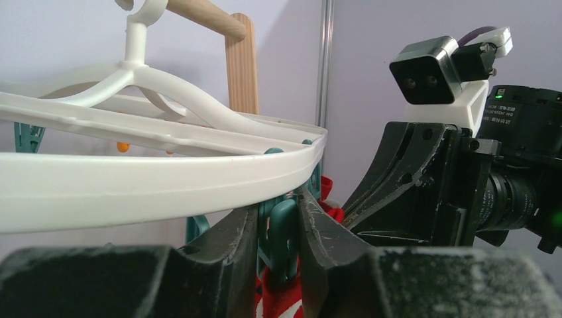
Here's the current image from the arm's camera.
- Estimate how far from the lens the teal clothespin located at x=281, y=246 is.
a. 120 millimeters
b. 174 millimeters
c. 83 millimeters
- a.
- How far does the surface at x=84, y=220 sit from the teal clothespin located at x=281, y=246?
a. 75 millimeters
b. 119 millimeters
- a.
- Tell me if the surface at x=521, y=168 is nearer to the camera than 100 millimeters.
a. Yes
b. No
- b.
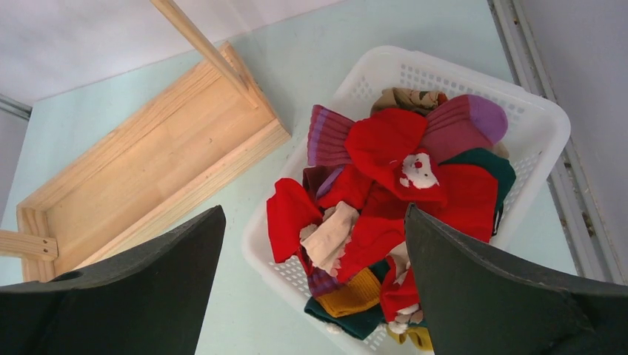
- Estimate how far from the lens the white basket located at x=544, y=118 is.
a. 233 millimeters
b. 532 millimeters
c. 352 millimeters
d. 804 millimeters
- c.
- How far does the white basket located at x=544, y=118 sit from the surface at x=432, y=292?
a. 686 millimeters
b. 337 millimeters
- b.
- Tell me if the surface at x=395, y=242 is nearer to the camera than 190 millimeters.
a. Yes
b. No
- b.
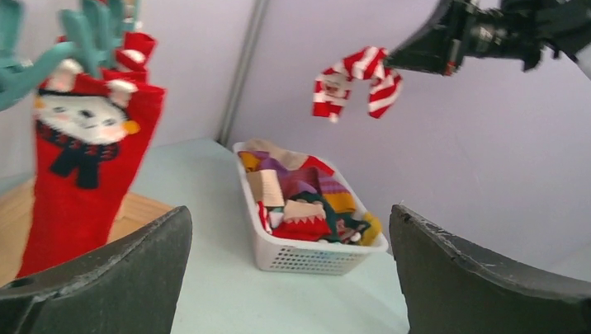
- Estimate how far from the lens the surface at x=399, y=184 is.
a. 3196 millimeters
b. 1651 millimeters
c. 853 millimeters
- c.
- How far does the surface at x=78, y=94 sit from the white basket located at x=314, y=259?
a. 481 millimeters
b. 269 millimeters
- a.
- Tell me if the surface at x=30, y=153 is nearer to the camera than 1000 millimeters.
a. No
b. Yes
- b.
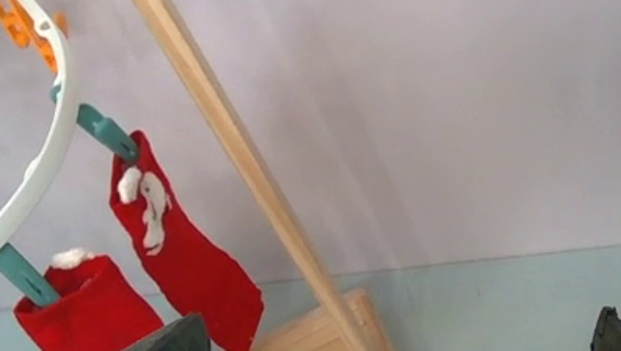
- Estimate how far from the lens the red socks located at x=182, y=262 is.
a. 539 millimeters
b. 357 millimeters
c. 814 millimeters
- a.
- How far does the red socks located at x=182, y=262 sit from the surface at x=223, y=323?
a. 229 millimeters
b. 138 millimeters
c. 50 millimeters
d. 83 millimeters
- d.
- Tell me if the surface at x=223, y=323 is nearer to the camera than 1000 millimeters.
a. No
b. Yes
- b.
